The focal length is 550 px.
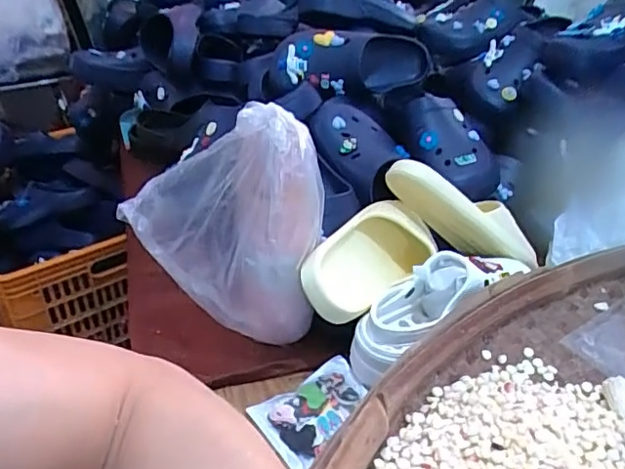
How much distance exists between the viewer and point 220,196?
0.522 metres

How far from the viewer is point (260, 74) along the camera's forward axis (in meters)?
0.908

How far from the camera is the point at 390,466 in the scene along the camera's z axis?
437 millimetres

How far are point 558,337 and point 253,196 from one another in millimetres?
355

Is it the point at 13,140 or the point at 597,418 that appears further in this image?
the point at 13,140

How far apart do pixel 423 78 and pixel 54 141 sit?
1.029m

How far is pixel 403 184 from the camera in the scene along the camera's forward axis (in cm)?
66.1

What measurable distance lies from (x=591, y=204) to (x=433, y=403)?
36.6cm

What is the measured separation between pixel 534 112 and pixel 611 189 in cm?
28.2

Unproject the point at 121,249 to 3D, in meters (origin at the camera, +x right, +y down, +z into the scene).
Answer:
(-0.393, 0.031, 1.158)

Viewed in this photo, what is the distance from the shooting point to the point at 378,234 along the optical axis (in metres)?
0.650

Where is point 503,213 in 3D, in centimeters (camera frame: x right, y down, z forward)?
(23.6, -2.6, 66.2)

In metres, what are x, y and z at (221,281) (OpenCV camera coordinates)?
(-0.093, 0.049, 0.569)

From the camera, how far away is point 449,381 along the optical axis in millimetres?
518

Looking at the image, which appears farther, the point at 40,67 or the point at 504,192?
the point at 40,67

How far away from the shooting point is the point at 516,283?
0.562 metres

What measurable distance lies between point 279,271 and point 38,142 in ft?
3.947

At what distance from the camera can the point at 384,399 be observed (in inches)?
17.55

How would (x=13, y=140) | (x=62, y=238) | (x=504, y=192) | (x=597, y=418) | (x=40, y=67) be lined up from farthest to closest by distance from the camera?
1. (x=40, y=67)
2. (x=13, y=140)
3. (x=62, y=238)
4. (x=504, y=192)
5. (x=597, y=418)

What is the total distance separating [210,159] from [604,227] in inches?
18.89

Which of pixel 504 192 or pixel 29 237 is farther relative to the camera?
pixel 29 237

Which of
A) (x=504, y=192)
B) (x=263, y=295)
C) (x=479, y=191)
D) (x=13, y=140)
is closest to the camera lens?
(x=263, y=295)

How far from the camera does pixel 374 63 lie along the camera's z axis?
91.0 centimetres
